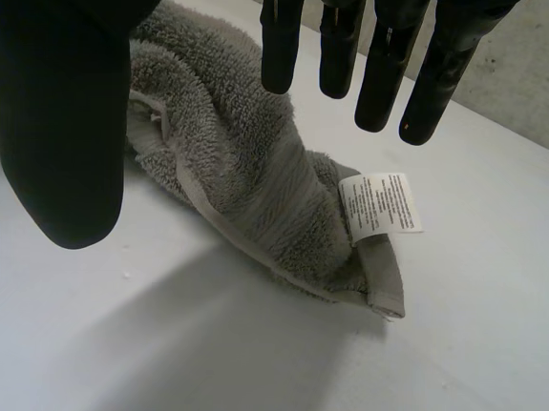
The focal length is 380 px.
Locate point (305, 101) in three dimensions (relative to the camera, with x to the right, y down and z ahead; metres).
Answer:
(0.038, -0.131, 0.473)

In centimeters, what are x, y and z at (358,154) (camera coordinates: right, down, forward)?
(9.2, -5.6, 41.2)

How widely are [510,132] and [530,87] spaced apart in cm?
6.8

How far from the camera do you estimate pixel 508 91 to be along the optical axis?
57.2 cm

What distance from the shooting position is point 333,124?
45.0 centimetres

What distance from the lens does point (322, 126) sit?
43.7 centimetres

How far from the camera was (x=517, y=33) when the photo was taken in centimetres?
54.3

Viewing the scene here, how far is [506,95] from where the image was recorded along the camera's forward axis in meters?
0.57

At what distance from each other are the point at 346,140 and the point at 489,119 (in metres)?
0.32

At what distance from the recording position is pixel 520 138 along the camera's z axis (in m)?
0.57

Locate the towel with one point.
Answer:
(256, 168)

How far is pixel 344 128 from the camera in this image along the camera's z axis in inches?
17.78

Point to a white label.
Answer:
[381, 205]

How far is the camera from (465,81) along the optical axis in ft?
1.97
